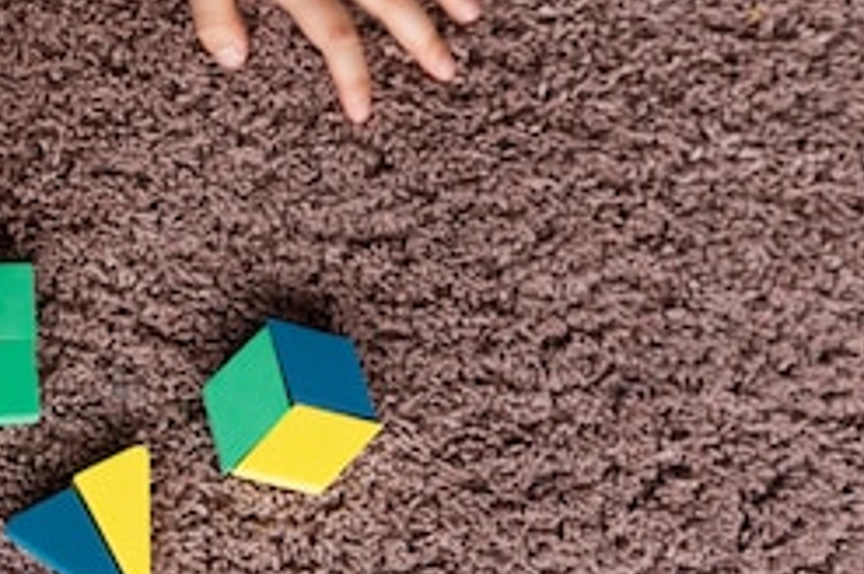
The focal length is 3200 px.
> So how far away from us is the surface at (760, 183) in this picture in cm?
120.2 centimeters
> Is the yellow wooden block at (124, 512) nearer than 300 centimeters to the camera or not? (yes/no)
yes
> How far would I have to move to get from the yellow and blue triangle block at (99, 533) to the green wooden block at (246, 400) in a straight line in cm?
7.2 centimeters
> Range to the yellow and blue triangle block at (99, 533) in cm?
116.2 centimeters
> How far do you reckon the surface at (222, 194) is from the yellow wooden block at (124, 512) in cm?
13.1 centimeters
